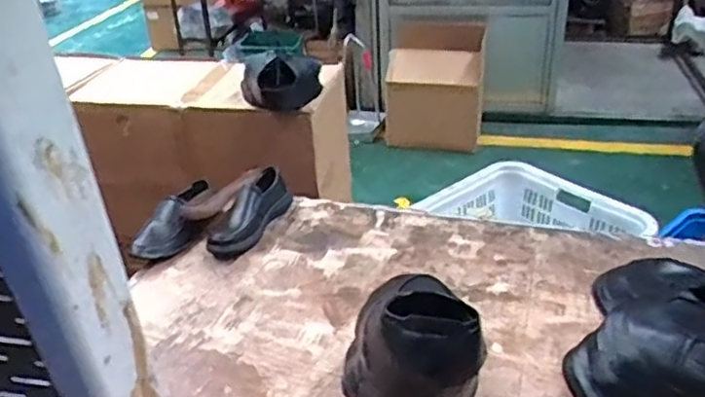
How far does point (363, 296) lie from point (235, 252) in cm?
27.7

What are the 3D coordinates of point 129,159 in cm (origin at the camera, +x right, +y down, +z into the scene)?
(-56.3, -9.9, 162.2)

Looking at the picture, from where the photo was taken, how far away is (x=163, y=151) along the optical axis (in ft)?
5.24

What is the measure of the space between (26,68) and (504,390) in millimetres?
829

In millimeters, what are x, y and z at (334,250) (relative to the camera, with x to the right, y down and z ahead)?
(-37, 106, 1313)

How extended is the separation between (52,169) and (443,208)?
1914 millimetres

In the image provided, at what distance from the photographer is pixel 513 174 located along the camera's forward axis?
215.9cm

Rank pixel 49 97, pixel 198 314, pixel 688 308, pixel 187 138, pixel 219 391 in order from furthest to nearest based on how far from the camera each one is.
pixel 187 138, pixel 198 314, pixel 219 391, pixel 688 308, pixel 49 97

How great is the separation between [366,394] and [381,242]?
472 mm

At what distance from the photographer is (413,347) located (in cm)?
74.0

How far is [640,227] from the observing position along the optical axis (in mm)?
1918

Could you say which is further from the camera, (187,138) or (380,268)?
(187,138)

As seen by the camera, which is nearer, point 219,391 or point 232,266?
point 219,391

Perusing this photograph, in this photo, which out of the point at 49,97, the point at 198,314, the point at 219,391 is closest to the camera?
the point at 49,97

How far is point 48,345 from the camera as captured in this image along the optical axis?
16.79 inches

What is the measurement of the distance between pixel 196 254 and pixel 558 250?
724 millimetres

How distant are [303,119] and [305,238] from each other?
1.098ft

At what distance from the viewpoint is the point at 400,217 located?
4.579 feet

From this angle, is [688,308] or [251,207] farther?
[251,207]

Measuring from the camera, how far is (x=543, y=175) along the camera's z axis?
2132 millimetres

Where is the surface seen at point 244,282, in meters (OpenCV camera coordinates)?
(-0.205, 0.160, 1.224)

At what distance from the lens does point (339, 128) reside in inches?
70.39

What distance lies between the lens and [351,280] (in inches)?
48.33
